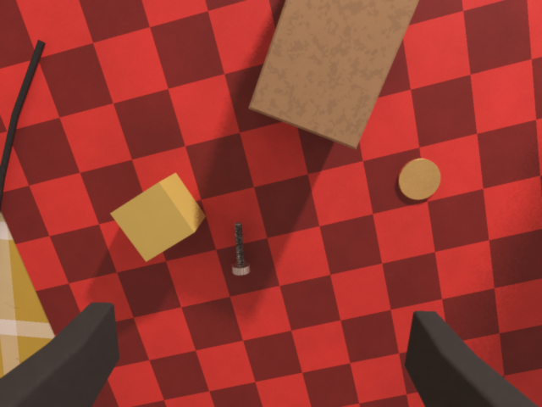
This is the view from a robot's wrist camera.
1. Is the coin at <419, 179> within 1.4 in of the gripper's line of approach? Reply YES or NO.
NO
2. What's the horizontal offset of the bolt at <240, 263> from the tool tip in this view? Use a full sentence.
The horizontal offset in the image from the tool tip to the bolt at <240, 263> is 1.4 cm left.
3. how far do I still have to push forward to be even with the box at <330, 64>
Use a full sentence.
Measured along the approach axis, the fingertips are short of the box at <330, 64> by 4.7 cm.
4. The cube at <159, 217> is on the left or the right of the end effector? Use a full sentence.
Relative to the end effector, the cube at <159, 217> falls on the left.
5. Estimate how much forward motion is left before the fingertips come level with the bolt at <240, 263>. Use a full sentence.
Projected onto the approach axis, the distance from the fingertips to the bolt at <240, 263> comes to 8.5 cm.
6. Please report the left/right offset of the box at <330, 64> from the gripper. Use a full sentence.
To line the gripper up with the box at <330, 64>, it needs to move 2.3 cm right.
